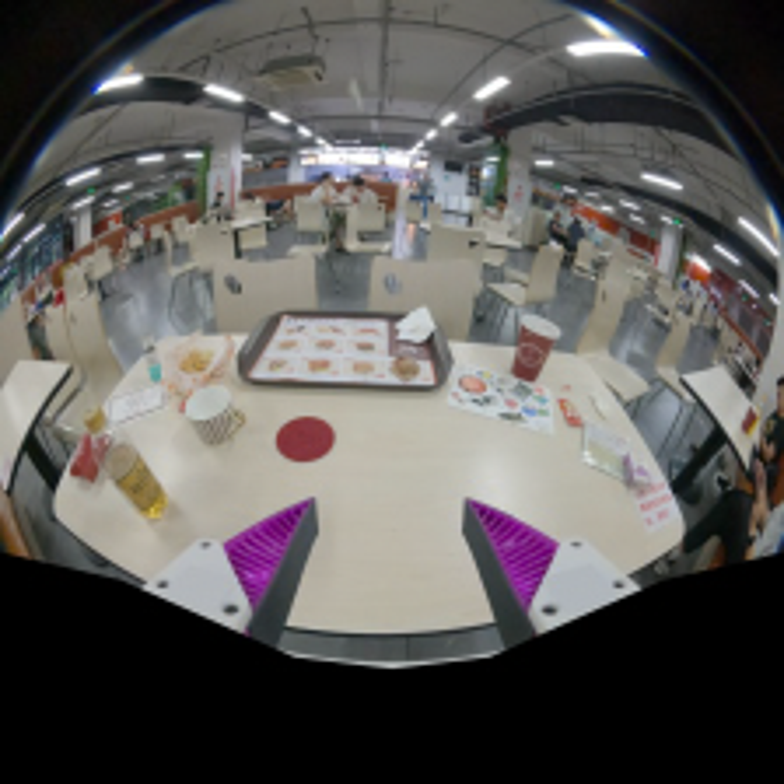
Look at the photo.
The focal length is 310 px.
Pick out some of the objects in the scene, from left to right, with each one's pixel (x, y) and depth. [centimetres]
food basket: [197, 362], 51.4 cm
beige chair: [246, 295], 84.4 cm
beige chair: [250, 239], 293.0 cm
red round coaster: [306, 439], 44.3 cm
beige chair: [309, 215], 333.6 cm
beige chair: [351, 236], 267.6 cm
colorful sticker sheet: [355, 351], 62.6 cm
beige chair: [372, 218], 325.0 cm
crumpled white napkin: [418, 327], 69.3 cm
brown serving tray: [435, 348], 63.3 cm
beige chair: [446, 288], 91.4 cm
colorful sticker sheet: [477, 390], 57.8 cm
red paper cup: [537, 341], 54.8 cm
beige chair: [540, 288], 185.1 cm
beige chair: [610, 295], 128.0 cm

